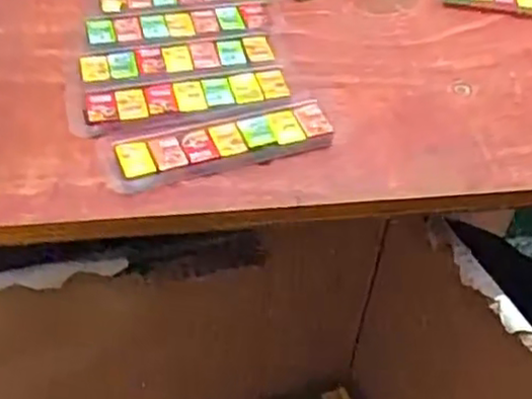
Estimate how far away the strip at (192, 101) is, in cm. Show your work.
Edges: (68, 116), (287, 84)
Real span ≈ 13.0 cm
Span in the image = √((287 - 68)² + (116 - 84)²) = 221 px
Focal length ≈ 690 px
Depth = focal length · real span / span in the image = 690 · 13.0 / 221 = 40.6 cm
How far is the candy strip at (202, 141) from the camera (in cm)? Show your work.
Edges: (105, 173), (329, 121)
Real span ≈ 12.8 cm
Span in the image = √((329 - 105)² + (173 - 121)²) = 230 px
Depth = focal length · real span / span in the image = 690 · 12.8 / 230 = 38.4 cm
